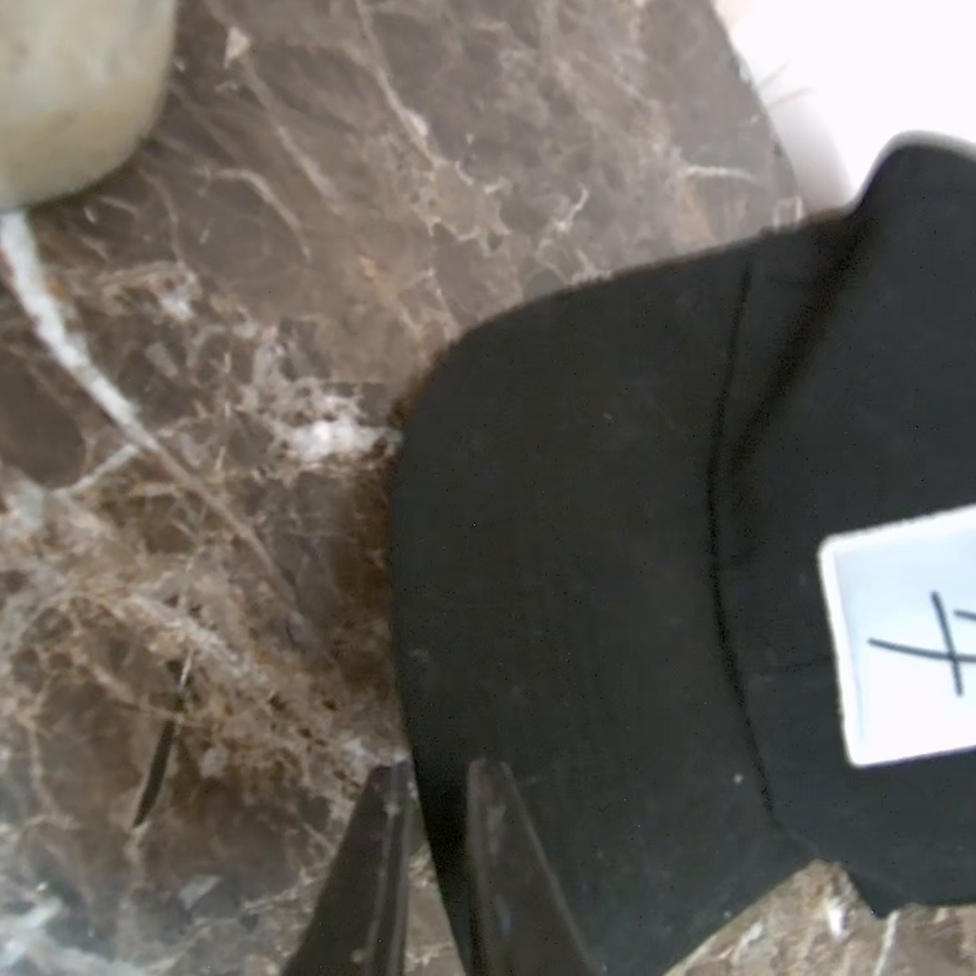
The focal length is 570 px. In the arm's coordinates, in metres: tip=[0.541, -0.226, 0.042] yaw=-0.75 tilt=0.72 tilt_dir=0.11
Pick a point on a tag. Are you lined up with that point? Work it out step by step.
Tag: at (972, 599)
Going straight down, the gripper lands at: (428, 781)
Offset right in the picture ≈ 0.089 m
Offset up in the picture ≈ 0.028 m
Picture right, in the arm's axes = (cos(yaw), sin(yaw)) = (cos(-0.75), sin(-0.75)) = (0.732, -0.682)
Picture up, in the arm's axes = (-sin(yaw), cos(yaw)) = (0.682, 0.732)
Move = offset right · picture right + offset up · picture up = 0.089 · (0.732, -0.682) + 0.028 · (0.682, 0.732) = (0.084, -0.040) m
New position = tip + move = (0.541, -0.226) + (0.084, -0.040) = (0.625, -0.266) m
Length of the move = √(0.084² + (-0.040)²) = 0.093 m
Lined up (within 0.02 m)? 0.093 ≥ 0.02, so no
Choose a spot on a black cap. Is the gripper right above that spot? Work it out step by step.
Black cap: at (669, 447)
Going straight down, the gripper lands at: (428, 781)
Offset right in the picture ≈ 0.054 m
Offset up in the picture ≈ 0.055 m
Picture right, in the arm's axes = (cos(yaw), sin(yaw)) = (cos(-0.75), sin(-0.75)) = (0.732, -0.682)
Picture up, in the arm's axes = (-sin(yaw), cos(yaw)) = (0.682, 0.732)
Move = offset right · picture right + offset up · picture up = 0.054 · (0.732, -0.682) + 0.055 · (0.682, 0.732) = (0.077, 0.003) m
New position = tip + move = (0.541, -0.226) + (0.077, 0.003) = (0.618, -0.223) m
Length of the move = √(0.077² + 0.003²) = 0.077 m
Lined up (within 0.02 m)? 0.077 ≥ 0.02, so no
